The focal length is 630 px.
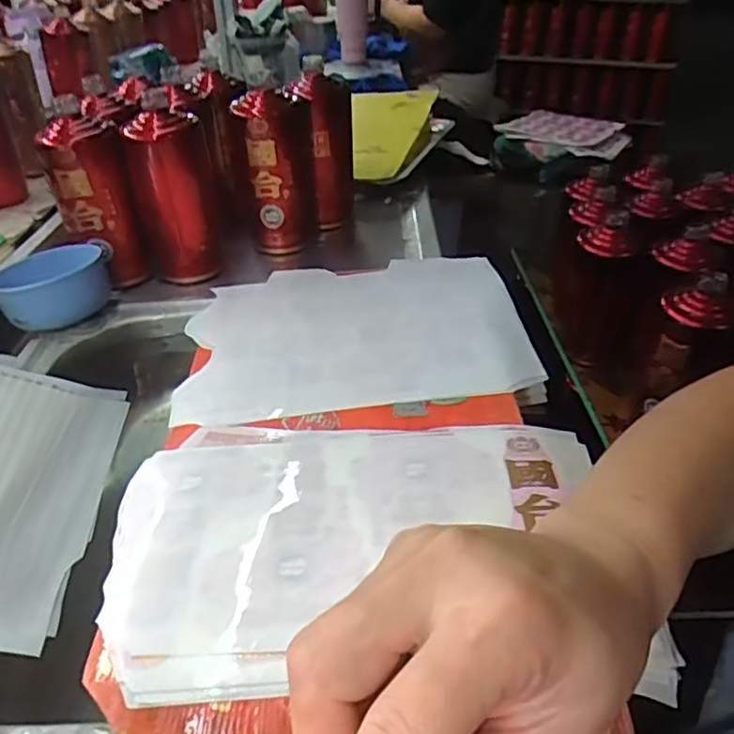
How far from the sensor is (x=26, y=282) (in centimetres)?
57.8

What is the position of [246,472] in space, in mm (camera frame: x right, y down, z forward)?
(-84, 73, 438)

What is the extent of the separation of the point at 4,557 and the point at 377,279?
0.405m

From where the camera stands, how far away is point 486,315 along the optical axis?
0.599 m

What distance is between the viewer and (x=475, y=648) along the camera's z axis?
0.505 ft

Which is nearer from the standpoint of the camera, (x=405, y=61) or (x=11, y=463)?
(x=11, y=463)

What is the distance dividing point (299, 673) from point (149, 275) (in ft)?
1.970

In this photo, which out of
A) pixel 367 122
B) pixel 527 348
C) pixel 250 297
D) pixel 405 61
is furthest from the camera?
pixel 405 61

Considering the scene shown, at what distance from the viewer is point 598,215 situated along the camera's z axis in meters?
0.794

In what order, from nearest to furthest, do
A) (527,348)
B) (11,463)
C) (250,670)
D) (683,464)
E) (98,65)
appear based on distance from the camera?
(683,464)
(250,670)
(11,463)
(527,348)
(98,65)

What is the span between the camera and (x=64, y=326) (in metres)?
0.602

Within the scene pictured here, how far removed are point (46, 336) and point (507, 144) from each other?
1448 millimetres

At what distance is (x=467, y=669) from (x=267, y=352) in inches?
17.36

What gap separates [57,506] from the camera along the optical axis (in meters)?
0.481

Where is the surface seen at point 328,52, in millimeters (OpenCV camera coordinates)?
(-80, -644, 1290)

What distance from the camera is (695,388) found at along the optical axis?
34.9cm

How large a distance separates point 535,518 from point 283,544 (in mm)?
158

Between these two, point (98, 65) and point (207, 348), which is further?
point (98, 65)

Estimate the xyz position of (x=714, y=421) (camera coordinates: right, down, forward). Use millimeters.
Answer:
(169, 27, 307)

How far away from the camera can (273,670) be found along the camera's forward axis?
1.066 ft

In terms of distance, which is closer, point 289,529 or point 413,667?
point 413,667

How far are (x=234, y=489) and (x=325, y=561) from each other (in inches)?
3.47

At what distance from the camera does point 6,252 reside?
68.5 cm
